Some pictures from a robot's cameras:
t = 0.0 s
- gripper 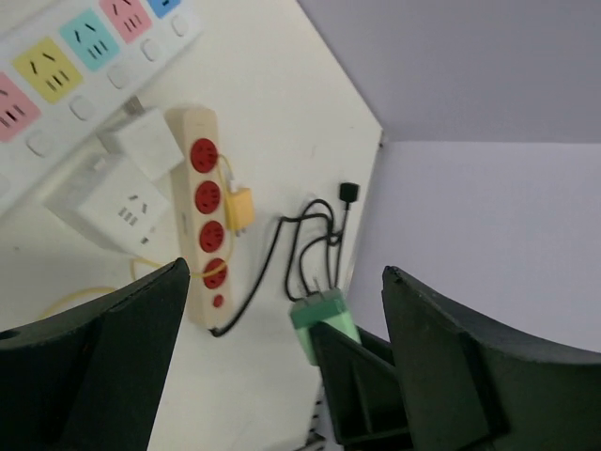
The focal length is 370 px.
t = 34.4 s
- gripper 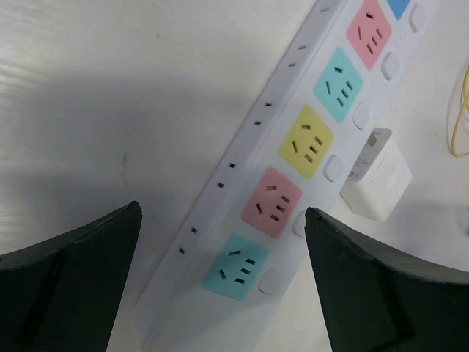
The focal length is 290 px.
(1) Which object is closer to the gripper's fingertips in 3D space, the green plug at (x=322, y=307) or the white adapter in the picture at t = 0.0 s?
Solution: The green plug.
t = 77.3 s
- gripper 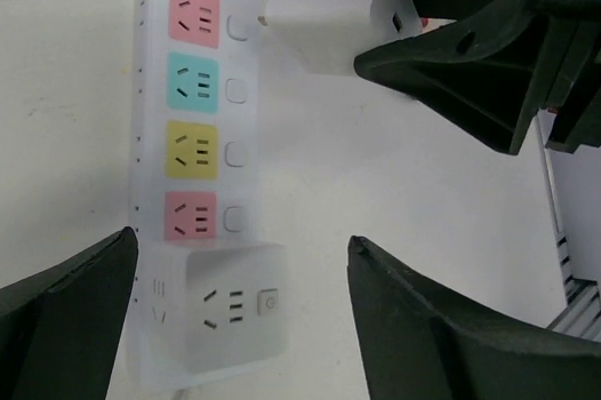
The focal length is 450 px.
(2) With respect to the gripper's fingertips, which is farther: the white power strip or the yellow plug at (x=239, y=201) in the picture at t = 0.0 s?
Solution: The yellow plug.
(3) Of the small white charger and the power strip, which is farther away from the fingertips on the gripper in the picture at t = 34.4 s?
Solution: The small white charger.
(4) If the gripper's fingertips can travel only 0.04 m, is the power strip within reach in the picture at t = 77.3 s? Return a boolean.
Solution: False
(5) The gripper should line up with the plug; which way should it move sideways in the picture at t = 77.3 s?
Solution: Right.
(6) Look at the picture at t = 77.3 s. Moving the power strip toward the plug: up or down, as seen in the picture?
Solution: Up.
